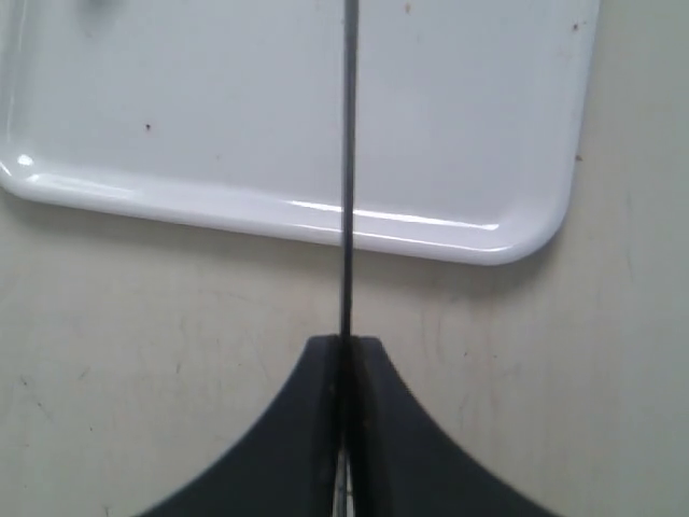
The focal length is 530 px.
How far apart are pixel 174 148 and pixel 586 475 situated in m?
0.22

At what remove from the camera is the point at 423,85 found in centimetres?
22.7

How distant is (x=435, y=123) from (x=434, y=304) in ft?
0.25

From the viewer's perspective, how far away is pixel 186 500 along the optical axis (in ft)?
0.20

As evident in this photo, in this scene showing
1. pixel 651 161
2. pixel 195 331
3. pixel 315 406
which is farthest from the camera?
pixel 195 331

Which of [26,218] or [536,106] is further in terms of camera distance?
[26,218]

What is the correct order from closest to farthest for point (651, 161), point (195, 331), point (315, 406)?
point (315, 406), point (651, 161), point (195, 331)

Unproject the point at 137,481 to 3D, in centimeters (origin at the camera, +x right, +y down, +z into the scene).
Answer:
(-9.2, 11.1, 24.1)

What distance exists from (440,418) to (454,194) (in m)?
0.10

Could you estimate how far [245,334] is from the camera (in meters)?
0.24

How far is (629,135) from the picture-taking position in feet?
0.71

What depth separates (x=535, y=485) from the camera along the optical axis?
22.0cm

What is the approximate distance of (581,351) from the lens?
0.22m

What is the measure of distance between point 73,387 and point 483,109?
0.22 metres

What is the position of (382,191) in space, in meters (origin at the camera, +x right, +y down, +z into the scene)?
(0.017, -0.019, 0.229)

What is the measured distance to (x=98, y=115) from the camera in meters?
0.24

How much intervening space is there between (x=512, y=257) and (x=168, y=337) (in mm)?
154

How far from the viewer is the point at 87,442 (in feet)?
0.80

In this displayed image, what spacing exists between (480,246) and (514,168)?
3.5 centimetres

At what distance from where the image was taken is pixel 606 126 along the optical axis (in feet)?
0.71

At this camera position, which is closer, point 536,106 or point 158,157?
point 536,106

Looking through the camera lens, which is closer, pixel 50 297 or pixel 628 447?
pixel 628 447

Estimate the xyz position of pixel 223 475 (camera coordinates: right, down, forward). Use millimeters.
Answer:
(-15, 30, 66)
